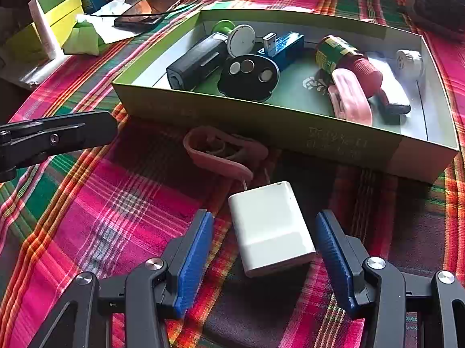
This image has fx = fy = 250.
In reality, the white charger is three centimetres wide.
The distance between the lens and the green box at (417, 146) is eleven centimetres.
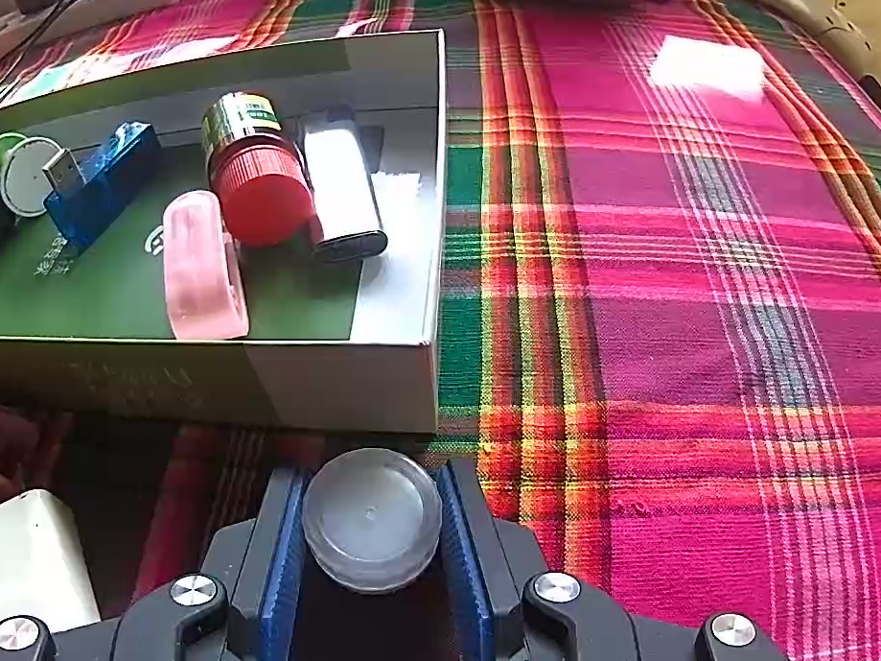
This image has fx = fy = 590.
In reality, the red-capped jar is three centimetres wide.
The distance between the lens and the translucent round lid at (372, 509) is eleven centimetres.
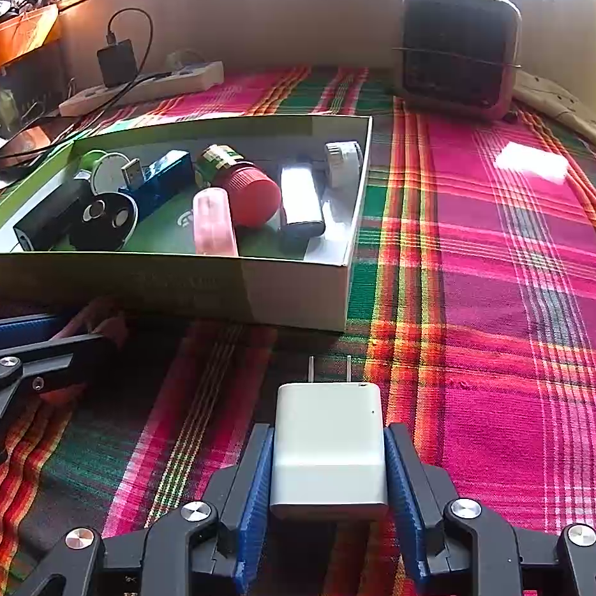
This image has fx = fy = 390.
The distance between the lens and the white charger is eleven centimetres.
